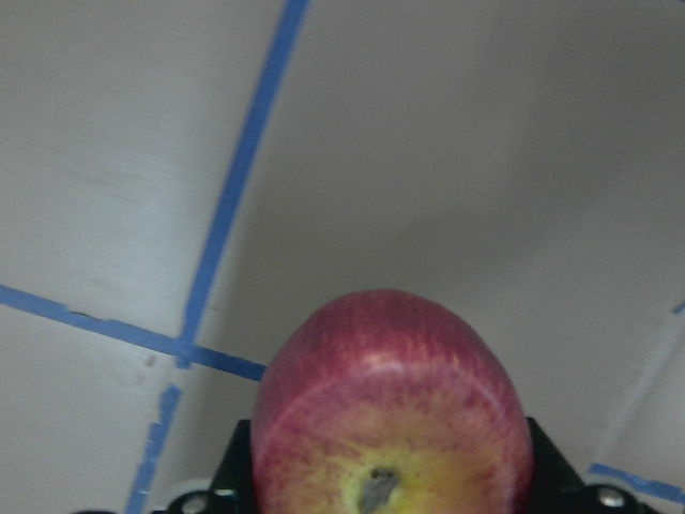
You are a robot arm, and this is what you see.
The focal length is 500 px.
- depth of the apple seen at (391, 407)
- The depth is 0.134 m.
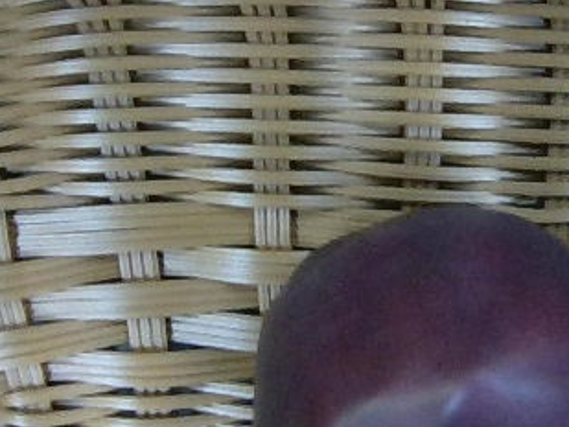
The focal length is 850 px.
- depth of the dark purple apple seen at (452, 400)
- The depth is 0.130 m.
